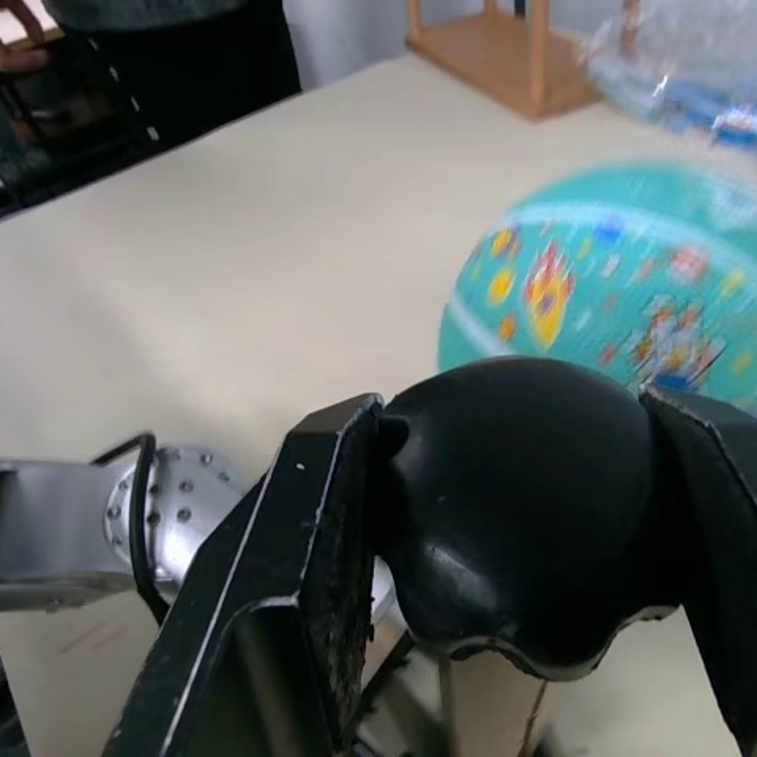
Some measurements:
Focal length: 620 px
Prompt: Is it correct to say that the ball sits nearer to the camera than the rounded black T-handle?
Response: no

Prompt: The arm must reach the ball, starting from the rounded black T-handle; which direction across the image is that, right or left?
Response: right

Prompt: To separate the ball from the rounded black T-handle by inserting the gripper between them, on which side of the ball does it enter in the image, right or left?
Response: left

